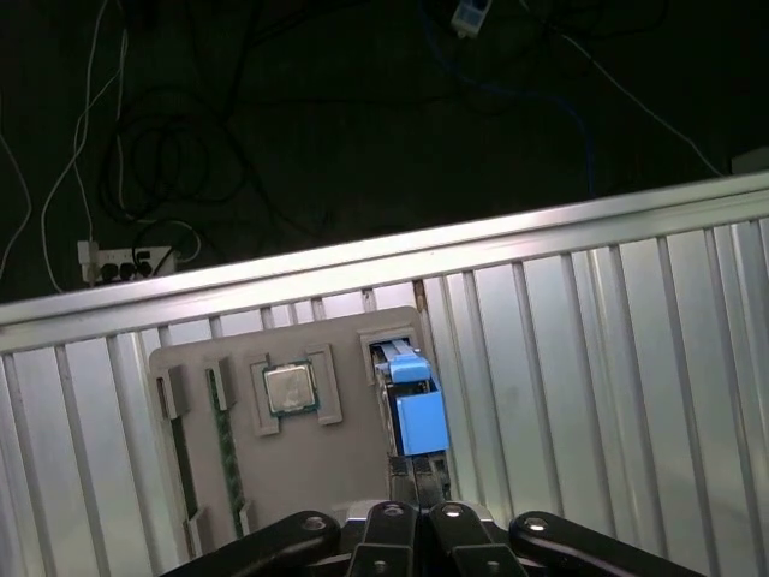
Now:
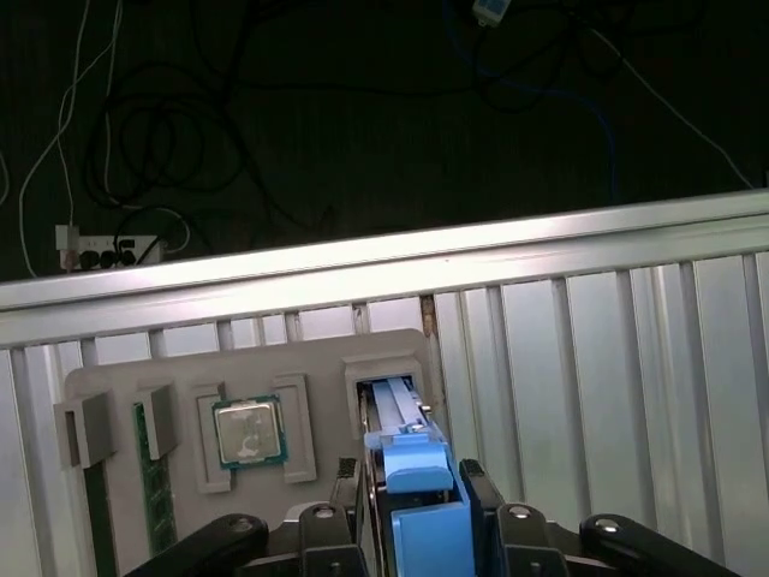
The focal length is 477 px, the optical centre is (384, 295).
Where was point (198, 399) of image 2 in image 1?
[251, 366]
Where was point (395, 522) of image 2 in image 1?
[401, 400]
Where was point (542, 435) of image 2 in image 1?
[511, 382]
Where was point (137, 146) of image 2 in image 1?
[148, 164]
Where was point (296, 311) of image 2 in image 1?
[319, 298]
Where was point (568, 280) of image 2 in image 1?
[525, 264]
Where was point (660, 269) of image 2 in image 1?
[594, 252]
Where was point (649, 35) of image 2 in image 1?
[616, 38]
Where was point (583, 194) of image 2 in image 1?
[562, 187]
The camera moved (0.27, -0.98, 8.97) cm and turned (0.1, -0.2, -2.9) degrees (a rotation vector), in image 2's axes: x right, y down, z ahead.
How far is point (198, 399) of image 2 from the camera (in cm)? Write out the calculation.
In image 1: (251, 366)
Lens distortion: small
With the camera's turn undone = (251, 366) rotated by (-0.1, 0.2, 2.9) degrees = (249, 360)
Shift in x = 249 - 198 = 51 px
Pixels from centre = 249 - 384 = -135 px
Depth = (focal length · move right - pixels from centre · move ahead) / shift = (477 · 0.27 - (-135) · 8.97) / 51 = (128.79 - (-1210.95)) / 51 = 1339.74 / 51 = 26.3 cm
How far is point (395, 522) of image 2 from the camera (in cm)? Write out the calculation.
In image 1: (401, 400)
Lens distortion: small
With the camera's turn undone = (401, 400) rotated by (-0.1, 0.2, 2.9) degrees = (397, 402)
Shift in y = 402 - 522 = -120 px
Pixels from centre = 402 - 295 = 107 px
Depth = (focal length · move down - pixels from centre · move ahead) / shift = (477 · (-0.98) - 107 · 8.97) / (-120) = (-467.46 - 959.79) / (-120) = -1427.25 / (-120) = 11.9 cm
